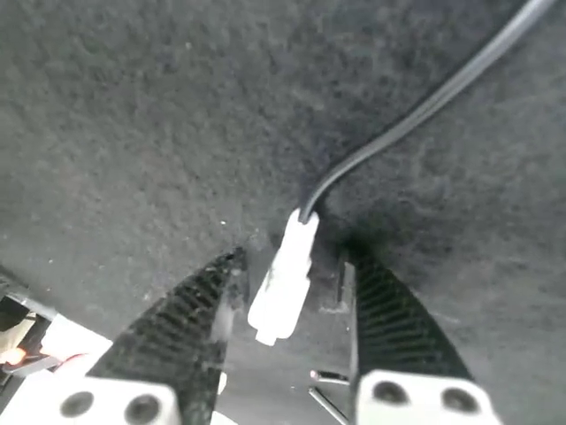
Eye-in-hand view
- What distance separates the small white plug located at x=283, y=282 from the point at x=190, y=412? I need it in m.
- It's about 0.040 m.
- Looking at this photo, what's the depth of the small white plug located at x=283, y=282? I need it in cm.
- About 11.1 cm.
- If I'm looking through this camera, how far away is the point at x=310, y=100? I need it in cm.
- It's roughly 8.2 cm from the lens.
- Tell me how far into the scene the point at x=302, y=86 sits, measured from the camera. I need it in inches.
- 3.2 in.
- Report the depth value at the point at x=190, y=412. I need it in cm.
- It's about 8.5 cm away.
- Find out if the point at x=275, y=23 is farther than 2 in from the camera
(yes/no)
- yes
